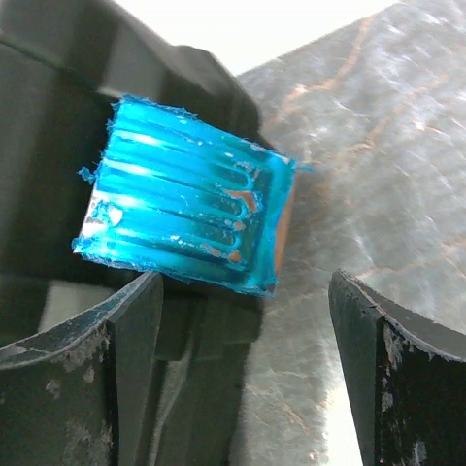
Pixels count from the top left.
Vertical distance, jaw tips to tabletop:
12.2 cm.
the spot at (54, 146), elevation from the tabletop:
17.7 cm.
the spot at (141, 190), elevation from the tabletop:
15.6 cm.
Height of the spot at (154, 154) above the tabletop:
15.5 cm.
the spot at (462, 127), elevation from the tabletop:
0.0 cm.
